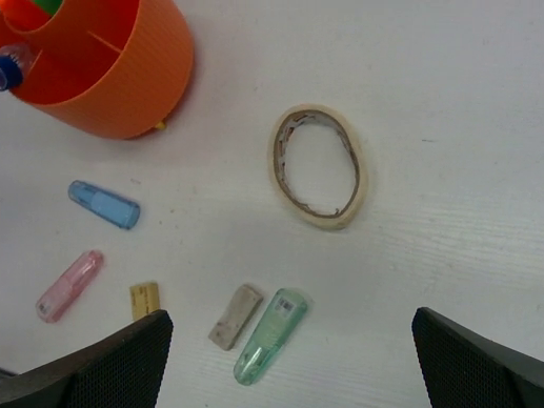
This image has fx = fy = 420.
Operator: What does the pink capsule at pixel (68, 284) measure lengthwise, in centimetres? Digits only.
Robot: 8.6
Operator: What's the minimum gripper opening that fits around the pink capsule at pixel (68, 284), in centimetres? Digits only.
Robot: 2.6
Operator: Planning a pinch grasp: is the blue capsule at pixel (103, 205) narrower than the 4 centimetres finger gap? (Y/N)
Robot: Y
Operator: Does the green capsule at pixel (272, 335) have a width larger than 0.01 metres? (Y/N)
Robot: Y
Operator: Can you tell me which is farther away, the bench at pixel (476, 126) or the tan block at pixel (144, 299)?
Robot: tan block
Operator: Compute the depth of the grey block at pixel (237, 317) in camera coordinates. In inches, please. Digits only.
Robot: 13.5
